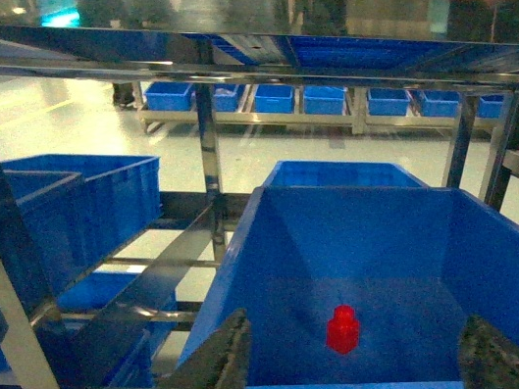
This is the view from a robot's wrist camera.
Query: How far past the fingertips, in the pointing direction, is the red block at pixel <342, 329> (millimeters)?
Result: approx. 293 mm
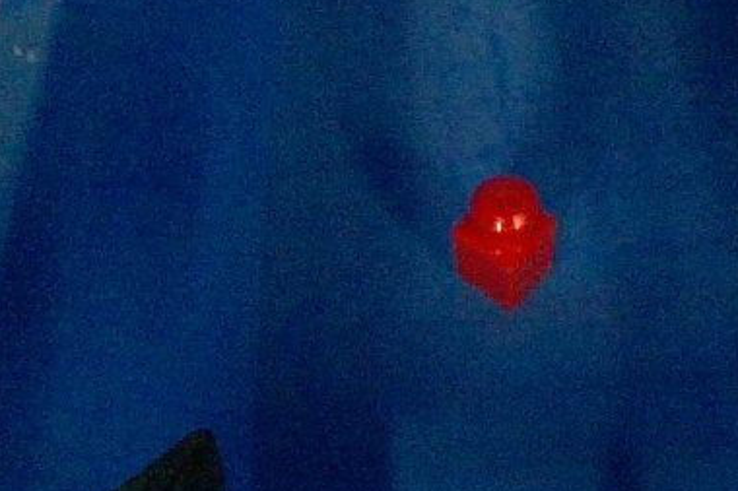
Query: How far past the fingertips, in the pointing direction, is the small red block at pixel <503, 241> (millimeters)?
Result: approx. 192 mm
